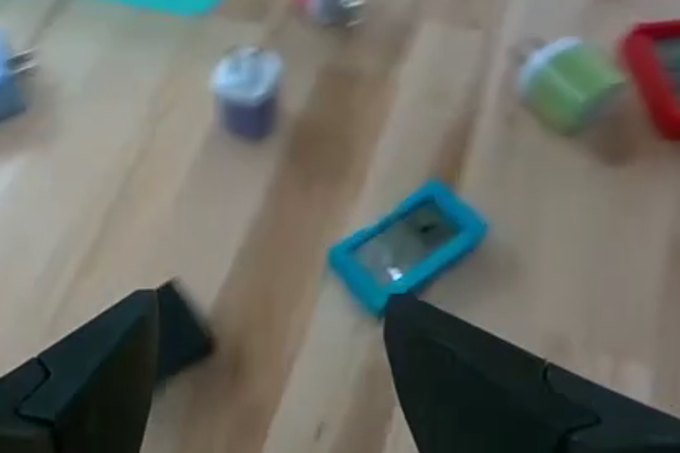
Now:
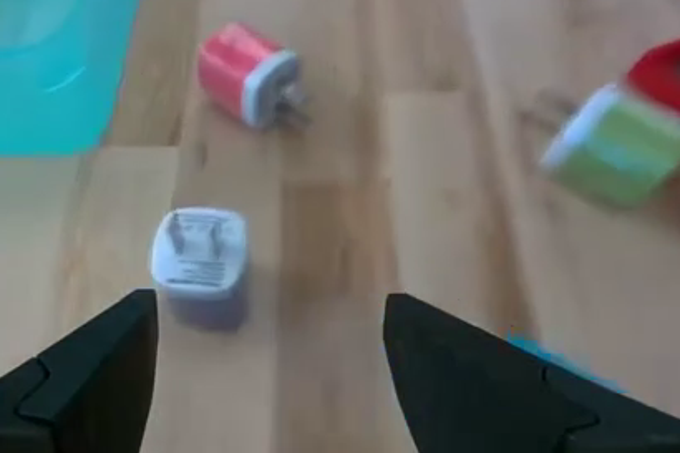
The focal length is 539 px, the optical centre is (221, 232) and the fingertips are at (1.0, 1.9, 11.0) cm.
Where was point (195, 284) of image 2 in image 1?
[237, 90]
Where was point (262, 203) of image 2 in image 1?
[303, 73]
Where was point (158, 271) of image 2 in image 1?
[216, 78]
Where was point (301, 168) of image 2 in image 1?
[339, 58]
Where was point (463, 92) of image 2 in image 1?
[483, 31]
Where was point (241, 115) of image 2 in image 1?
[306, 7]
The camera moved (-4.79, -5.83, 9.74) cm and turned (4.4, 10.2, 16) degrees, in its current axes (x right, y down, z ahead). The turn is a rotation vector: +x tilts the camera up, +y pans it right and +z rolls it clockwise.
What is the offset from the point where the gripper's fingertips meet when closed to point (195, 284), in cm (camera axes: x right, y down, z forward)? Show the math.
Same point in image 1: (237, 90)
Lens distortion: small
With the camera's turn undone = (237, 90) rotated by (-4.4, -10.2, -16) degrees = (108, 146)
Shift in y = 146 - 284 = -138 px
Pixels from centre = 146 - 232 = -86 px
Depth = (focal length * move down - pixels from centre * move ahead) / shift = (539 * (-5.83) - (-86) * 9.74) / (-138) = (-3142.37 - (-837.64)) / (-138) = -2304.73 / (-138) = 16.7 cm
Right of the camera = (x - centre x) * depth / focal length = (195 - 221) * 16.7 / 539 = -0.8 cm
Down from the camera = (y - centre y) * depth / focal length = (284 - 232) * 16.7 / 539 = 1.6 cm
Offset = (right, down, depth) - fingertips = (-0.8, 1.6, 16.7) - (1.0, 1.9, 11.0) = (-1.8, -0.3, 5.7) cm
If I closed now, would that point be between the fingertips? no
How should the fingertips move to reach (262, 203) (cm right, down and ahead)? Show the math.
Same point in image 1: (303, 73)
Lens distortion: small
With the camera's turn undone = (303, 73) rotated by (-4.4, -10.2, -16) degrees = (167, 114)
Shift in x = 167 - 262 = -95 px
Pixels from centre = 167 - 221 = -54 px
Depth = (focal length * move right - pixels from centre * move ahead) / shift = (539 * (-4.79) - (-54) * 9.74) / (-95) = (-2581.81 - (-525.96)) / (-95) = -2055.85 / (-95) = 21.6 cm
Right of the camera = (x - centre x) * depth / focal length = (262 - 221) * 21.6 / 539 = 1.6 cm
Down from the camera = (y - centre y) * depth / focal length = (203 - 232) * 21.6 / 539 = -1.2 cm
Offset = (right, down, depth) - fingertips = (1.6, -1.2, 21.6) - (1.0, 1.9, 11.0) = (0.6, -3.1, 10.6) cm
If I closed now, would that point be between the fingertips? no
